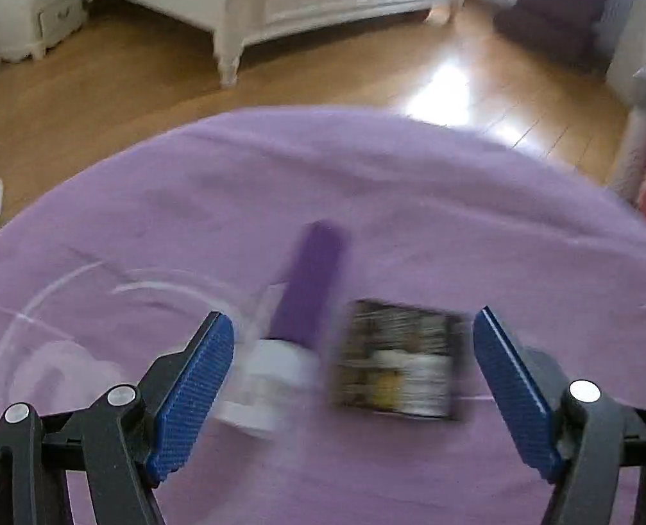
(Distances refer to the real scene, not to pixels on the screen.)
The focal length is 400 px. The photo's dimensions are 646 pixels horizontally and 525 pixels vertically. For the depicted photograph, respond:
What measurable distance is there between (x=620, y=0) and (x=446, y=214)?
9.627 ft

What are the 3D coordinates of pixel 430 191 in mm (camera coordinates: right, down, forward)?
(66, -43, 234)

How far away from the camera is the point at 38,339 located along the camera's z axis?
0.151 m

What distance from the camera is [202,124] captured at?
0.254 m

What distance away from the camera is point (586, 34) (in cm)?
179.9

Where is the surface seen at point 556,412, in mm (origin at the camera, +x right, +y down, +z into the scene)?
(46, 32, 66)

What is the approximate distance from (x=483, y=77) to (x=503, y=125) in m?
0.454

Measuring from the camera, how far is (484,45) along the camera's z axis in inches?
78.55

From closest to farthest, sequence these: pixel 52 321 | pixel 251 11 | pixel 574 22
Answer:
1. pixel 52 321
2. pixel 251 11
3. pixel 574 22

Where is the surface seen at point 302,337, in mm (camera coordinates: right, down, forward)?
(-9, 32, 166)

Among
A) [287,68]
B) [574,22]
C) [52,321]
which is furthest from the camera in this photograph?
[574,22]

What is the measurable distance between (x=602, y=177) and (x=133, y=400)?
5.691ft

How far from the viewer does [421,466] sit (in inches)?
5.45

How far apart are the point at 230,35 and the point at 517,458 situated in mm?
1482

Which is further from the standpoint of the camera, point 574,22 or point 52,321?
point 574,22

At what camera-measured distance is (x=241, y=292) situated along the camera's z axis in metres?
0.182

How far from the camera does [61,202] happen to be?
0.201m

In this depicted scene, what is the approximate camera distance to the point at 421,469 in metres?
0.138

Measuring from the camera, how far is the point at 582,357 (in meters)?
0.169

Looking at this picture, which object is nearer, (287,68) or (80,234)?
(80,234)

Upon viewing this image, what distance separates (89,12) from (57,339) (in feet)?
8.911

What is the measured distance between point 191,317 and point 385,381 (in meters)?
0.089
